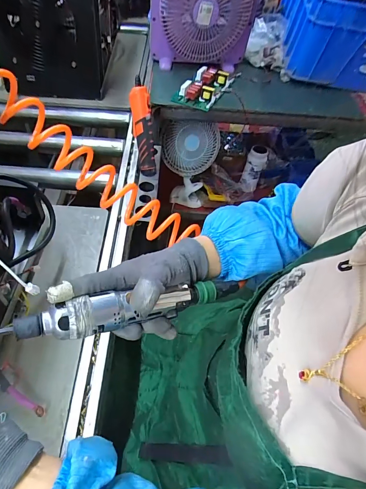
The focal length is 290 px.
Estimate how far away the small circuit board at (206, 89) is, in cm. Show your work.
Opposite edges: (173, 100), (240, 73)
Physical span across the line of sight: about 21.8 cm
Span in the image = sqrt((240 - 173)^2 + (100 - 73)^2) = 72 px
Depth = focal length * physical span / span in the image = 290 * 21.8 / 72 = 87.8 cm
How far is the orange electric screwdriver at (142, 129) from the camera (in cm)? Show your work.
Opposite edges: (139, 81), (149, 177)
Physical span across the line of sight: about 23.8 cm
Span in the image = sqrt((149 - 139)^2 + (177 - 81)^2) = 97 px
Depth = focal length * physical span / span in the image = 290 * 23.8 / 97 = 71.2 cm
